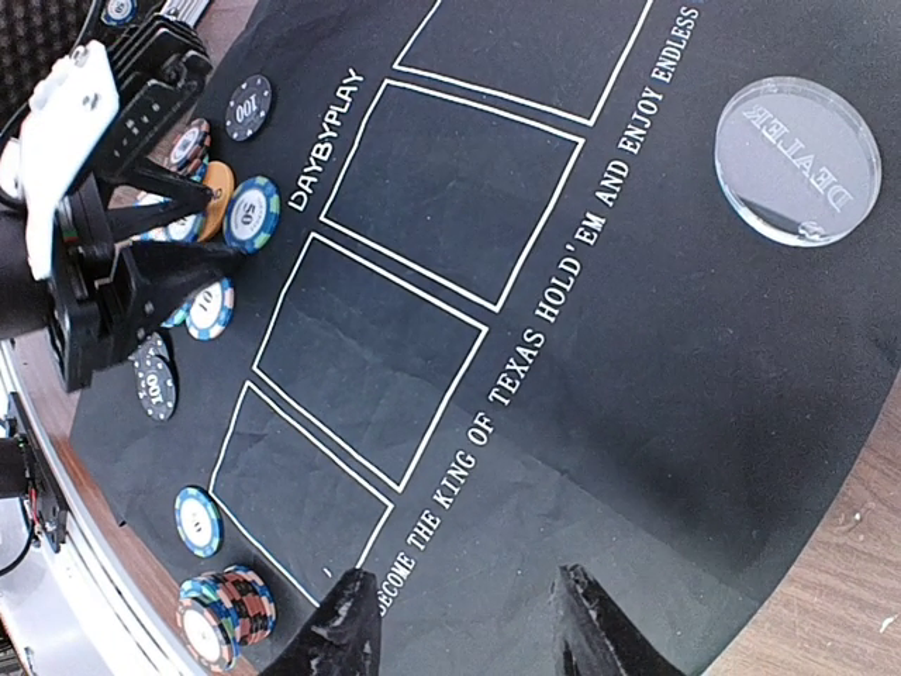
The TCP must translate sideways to align with the blue-white chip @ column 255, row 210, by 0.101m to the left.
The blue-white chip @ column 255, row 210 lies ahead of the gripper tips, along the gripper axis, by 0.161m.
According to the wrist camera, the blue-white chip @ column 255, row 210 sits relative to the claw's center line at 0.057m up.
